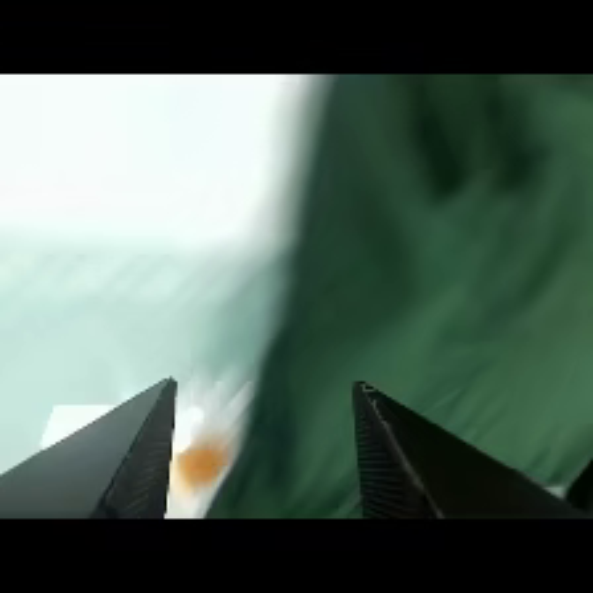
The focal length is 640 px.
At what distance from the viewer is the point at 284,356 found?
356 millimetres

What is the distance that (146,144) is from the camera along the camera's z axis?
0.26m

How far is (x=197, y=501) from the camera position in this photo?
358mm

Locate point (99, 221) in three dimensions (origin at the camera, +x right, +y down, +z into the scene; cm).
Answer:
(-7.2, -3.5, 26.0)

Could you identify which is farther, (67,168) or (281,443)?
(281,443)

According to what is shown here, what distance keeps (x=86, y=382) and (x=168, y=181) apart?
0.317ft

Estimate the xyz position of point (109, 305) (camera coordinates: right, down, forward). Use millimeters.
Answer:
(-72, 0, 277)

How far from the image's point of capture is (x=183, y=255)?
11.46 inches

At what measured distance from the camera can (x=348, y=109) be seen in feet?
1.04

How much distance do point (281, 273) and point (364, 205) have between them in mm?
61

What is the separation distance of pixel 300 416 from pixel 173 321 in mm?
120

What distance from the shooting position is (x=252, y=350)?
1.115ft

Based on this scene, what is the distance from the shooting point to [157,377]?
1.007 ft

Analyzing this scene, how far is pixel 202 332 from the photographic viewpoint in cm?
31.4

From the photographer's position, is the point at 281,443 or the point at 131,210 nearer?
the point at 131,210

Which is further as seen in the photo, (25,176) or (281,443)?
(281,443)

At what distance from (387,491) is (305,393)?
0.29 m

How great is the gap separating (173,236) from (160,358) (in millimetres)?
61

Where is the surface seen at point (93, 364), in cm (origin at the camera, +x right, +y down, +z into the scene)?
(-8.1, 2.5, 28.3)

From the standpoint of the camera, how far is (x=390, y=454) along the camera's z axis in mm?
90

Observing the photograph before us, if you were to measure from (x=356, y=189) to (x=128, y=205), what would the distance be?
129mm
